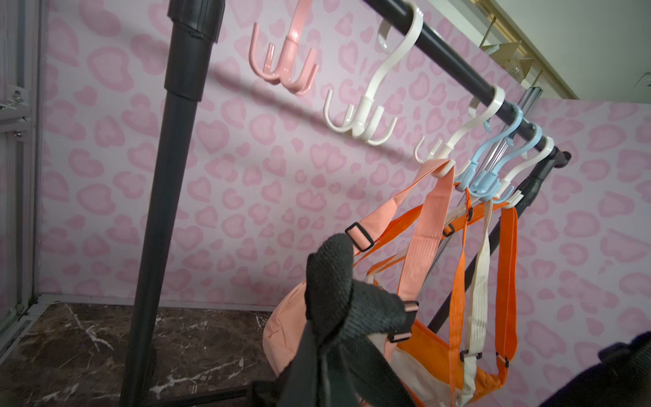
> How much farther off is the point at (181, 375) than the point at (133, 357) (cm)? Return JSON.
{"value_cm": 23.6}
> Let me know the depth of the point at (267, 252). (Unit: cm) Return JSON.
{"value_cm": 70.8}
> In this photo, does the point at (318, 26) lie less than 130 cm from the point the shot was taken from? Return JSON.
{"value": true}
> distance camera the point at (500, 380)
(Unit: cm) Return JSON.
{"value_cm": 43.3}
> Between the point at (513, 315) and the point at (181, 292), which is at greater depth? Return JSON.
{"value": "point at (181, 292)"}
